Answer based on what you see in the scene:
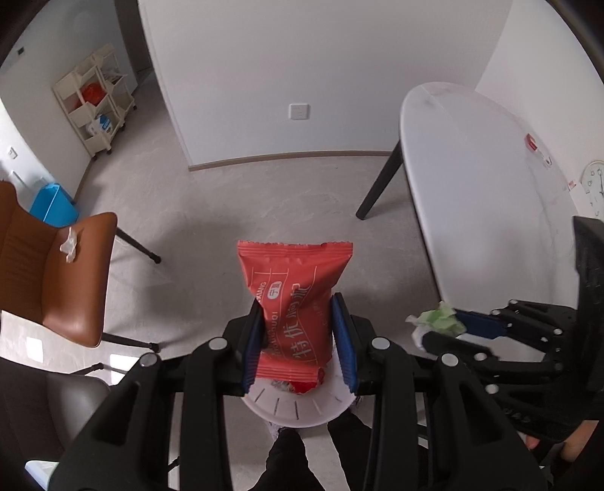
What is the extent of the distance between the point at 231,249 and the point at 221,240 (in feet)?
0.226

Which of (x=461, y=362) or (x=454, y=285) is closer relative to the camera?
(x=461, y=362)

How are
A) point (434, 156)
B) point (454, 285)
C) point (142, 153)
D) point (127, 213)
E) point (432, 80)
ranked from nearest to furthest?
1. point (454, 285)
2. point (434, 156)
3. point (432, 80)
4. point (127, 213)
5. point (142, 153)

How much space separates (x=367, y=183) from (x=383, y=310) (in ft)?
2.308

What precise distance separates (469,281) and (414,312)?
839mm

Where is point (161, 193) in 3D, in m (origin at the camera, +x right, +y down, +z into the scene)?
(-0.793, -0.304, 1.153)

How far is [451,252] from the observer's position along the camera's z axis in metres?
0.239

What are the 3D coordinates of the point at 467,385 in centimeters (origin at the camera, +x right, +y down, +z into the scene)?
(5.5, 4.5, 4.9)

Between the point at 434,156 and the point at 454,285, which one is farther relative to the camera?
the point at 434,156

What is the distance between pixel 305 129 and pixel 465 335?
3.971 ft

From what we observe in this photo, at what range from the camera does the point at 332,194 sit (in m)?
1.197

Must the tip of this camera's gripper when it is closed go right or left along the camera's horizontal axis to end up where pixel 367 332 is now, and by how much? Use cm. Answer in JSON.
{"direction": "right", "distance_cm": 2.8}

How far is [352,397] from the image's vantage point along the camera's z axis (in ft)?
1.174

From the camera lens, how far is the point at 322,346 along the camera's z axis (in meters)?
0.105

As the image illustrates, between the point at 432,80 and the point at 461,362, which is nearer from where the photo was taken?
the point at 461,362

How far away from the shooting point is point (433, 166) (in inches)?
11.86

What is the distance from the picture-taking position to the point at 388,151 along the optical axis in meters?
1.330

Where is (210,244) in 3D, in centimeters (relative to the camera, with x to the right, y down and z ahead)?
(-41.0, -0.5, 103.9)

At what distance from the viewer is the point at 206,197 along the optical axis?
114.9 cm

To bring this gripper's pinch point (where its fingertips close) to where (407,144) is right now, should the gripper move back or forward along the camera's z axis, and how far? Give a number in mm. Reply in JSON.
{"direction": "forward", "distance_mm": 187}

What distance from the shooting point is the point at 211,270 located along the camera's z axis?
3.242 feet

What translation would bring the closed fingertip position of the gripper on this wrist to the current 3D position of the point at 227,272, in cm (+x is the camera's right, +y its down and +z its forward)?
(-31.1, 8.2, 85.8)

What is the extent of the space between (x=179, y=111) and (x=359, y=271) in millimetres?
1131

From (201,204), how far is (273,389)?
3.170ft

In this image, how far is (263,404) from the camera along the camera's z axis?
38.1 cm

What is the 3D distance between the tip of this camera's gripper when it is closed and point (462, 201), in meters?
0.300

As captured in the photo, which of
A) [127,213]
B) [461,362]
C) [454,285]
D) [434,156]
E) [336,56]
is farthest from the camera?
[127,213]
